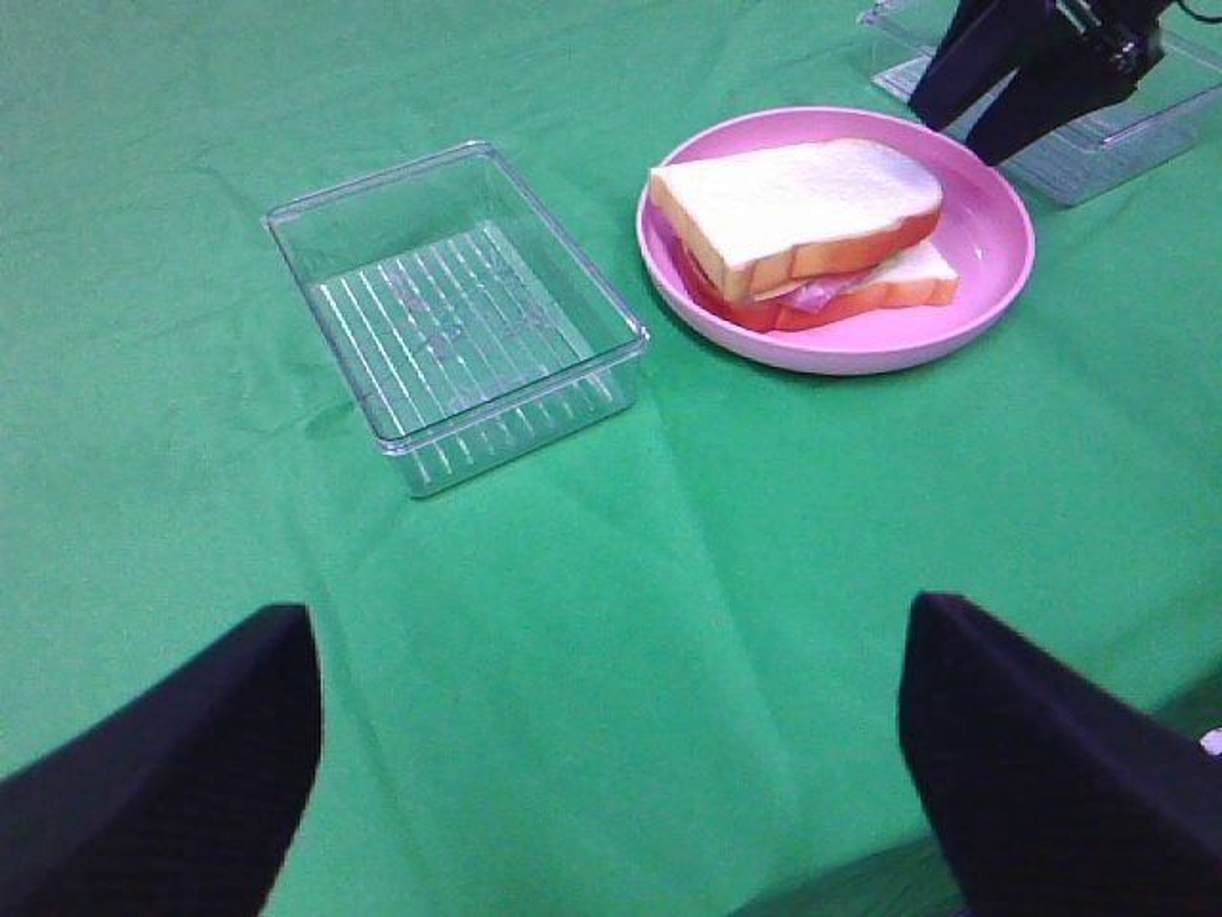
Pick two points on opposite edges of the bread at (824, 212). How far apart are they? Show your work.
Real size ≈ 13.8 cm
Opposite edges: (679, 236), (941, 194)
Apparent size = √((941 - 679)² + (236 - 194)²) = 265 px
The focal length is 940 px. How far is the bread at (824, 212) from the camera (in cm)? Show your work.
Distance = focal length · real size / apparent size = 940 · 13.8 / 265 = 49.0 cm
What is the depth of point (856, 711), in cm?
36.6
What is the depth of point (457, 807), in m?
0.348
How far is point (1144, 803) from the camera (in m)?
0.073
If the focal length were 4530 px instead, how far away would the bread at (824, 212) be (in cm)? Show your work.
Distance = focal length · real size / apparent size = 4530 · 13.8 / 265 = 235.9 cm
